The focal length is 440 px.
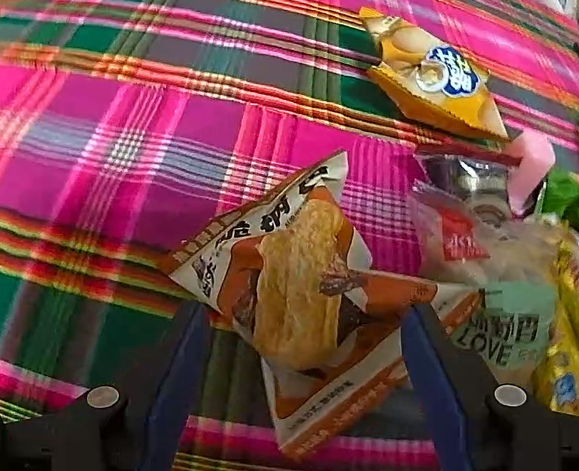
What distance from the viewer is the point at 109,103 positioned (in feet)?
0.743

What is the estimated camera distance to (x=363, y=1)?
14.64 inches

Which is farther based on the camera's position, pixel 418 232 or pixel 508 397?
pixel 418 232

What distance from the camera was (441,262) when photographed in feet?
0.519

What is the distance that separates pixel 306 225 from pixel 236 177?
0.091 meters

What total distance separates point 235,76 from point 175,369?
215 millimetres

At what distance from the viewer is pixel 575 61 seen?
45.7cm

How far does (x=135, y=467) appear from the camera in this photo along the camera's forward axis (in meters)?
0.066

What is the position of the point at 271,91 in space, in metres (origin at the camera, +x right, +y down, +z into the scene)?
(-0.012, -0.088, 0.261)

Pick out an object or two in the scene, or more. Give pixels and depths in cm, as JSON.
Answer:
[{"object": "orange-and-white snack packet", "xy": [298, 285], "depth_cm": 13.2}, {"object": "plaid tablecloth", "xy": [55, 149], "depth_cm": 20.1}]

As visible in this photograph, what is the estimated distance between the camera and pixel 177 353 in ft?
0.310

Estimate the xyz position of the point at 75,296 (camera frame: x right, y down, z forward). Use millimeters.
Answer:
(-88, 26, 164)

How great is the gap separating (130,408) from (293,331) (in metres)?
0.065

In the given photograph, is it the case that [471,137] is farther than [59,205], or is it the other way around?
[471,137]

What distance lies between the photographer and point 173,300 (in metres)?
0.175

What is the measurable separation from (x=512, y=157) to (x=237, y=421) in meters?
0.200

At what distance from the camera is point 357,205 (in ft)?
0.738

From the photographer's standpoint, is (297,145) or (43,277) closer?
(43,277)
